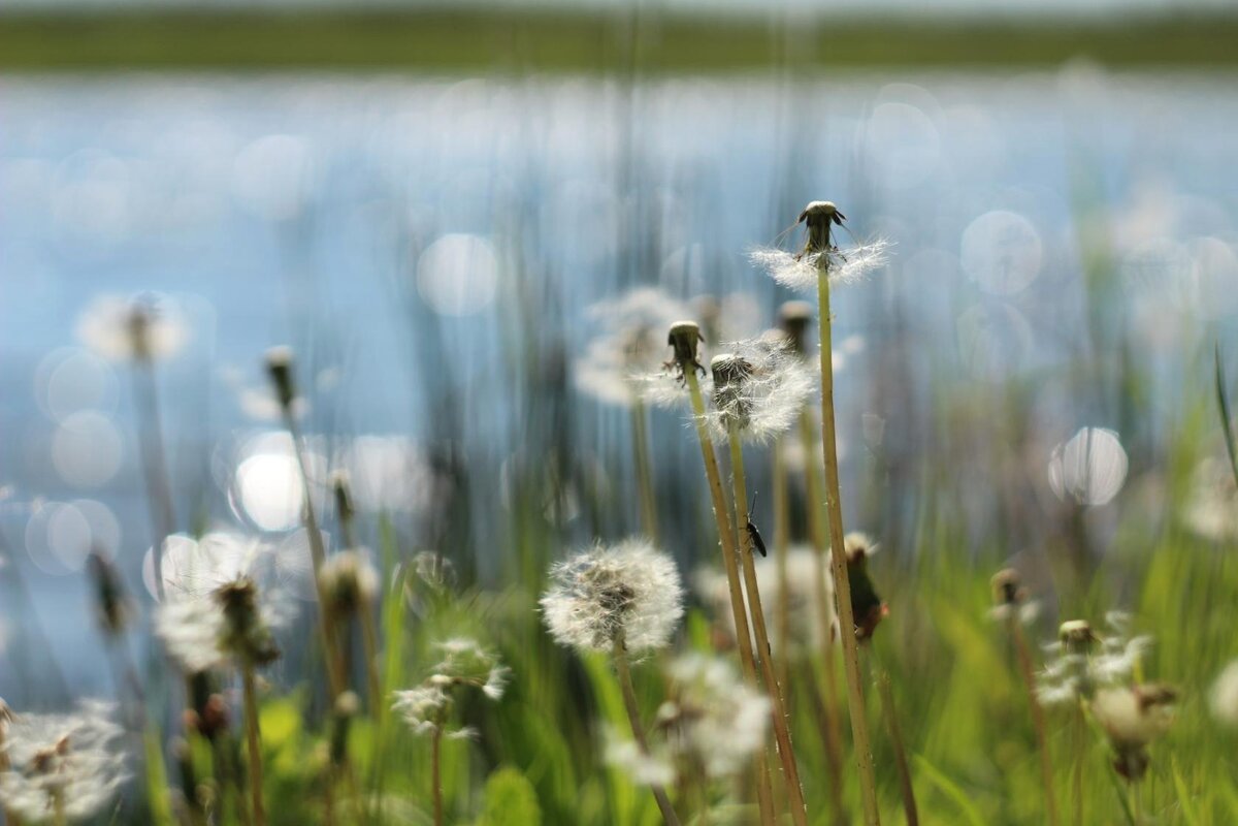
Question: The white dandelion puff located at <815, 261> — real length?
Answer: roughly 1.5 inches

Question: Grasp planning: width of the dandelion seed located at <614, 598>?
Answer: roughly 1.6 inches

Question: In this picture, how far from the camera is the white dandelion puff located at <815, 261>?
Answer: roughly 22.5 inches

